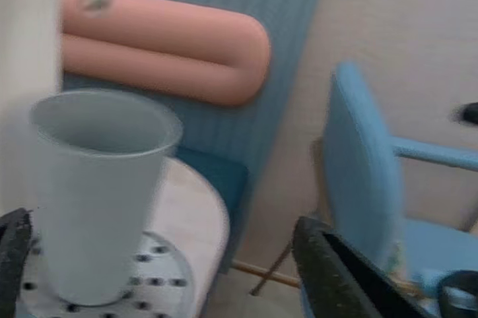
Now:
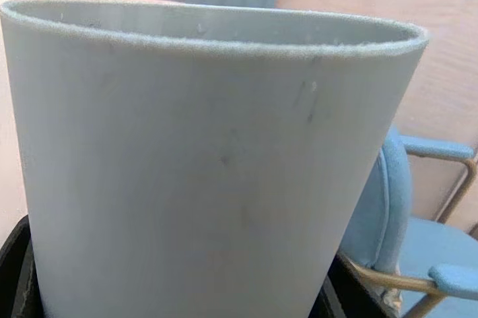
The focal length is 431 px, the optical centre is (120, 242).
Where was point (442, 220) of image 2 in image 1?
[467, 230]
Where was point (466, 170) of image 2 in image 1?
out of view
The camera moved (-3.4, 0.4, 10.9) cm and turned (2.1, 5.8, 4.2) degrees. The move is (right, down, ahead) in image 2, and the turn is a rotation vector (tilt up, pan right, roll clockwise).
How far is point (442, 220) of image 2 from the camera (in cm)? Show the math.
Same point in image 1: (467, 230)
Lens distortion: too large to triangulate
Depth by eye ≈ 108.1 cm
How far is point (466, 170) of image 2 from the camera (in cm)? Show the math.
Same point in image 1: out of view, so can't triangulate
Depth by eye ≈ 101.7 cm
